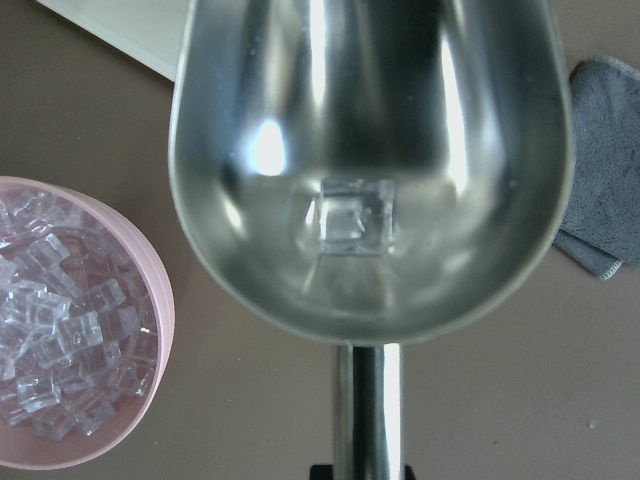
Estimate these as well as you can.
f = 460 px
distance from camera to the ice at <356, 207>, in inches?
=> approx. 5.1 in
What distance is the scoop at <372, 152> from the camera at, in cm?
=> approx. 13.4 cm
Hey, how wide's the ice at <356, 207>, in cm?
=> approx. 2.0 cm
